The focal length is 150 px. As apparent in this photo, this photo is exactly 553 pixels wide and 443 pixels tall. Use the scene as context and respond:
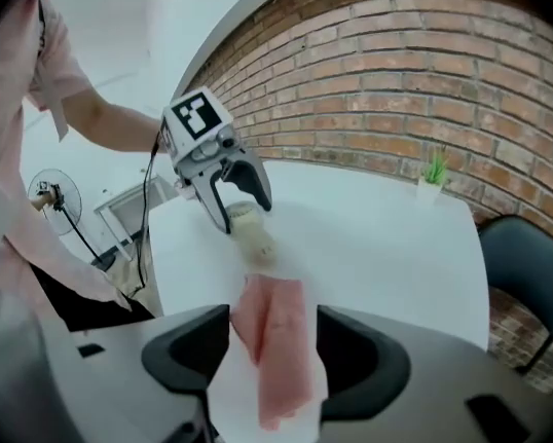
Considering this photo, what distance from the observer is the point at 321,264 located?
194 mm

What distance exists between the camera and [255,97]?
62.8 cm

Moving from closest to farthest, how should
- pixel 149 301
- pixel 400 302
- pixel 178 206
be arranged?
pixel 400 302 < pixel 178 206 < pixel 149 301

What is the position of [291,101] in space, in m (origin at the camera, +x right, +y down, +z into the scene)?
(0.059, -0.467, 0.519)

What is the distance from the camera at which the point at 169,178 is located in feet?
6.156

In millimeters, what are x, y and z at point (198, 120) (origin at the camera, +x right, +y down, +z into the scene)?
(-94, -125, 161)

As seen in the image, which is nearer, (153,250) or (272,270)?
(272,270)

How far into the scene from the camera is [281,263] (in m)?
0.206

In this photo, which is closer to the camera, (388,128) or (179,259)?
(179,259)

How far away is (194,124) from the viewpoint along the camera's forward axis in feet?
0.521

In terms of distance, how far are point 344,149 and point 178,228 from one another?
546 mm

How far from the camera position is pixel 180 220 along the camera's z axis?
360 mm

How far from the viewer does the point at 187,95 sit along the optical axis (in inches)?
5.63

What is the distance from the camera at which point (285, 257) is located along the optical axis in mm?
214

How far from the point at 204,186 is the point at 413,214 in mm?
374

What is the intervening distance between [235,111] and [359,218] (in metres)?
0.896

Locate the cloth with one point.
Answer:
(278, 349)

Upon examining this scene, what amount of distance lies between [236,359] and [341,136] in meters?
0.593
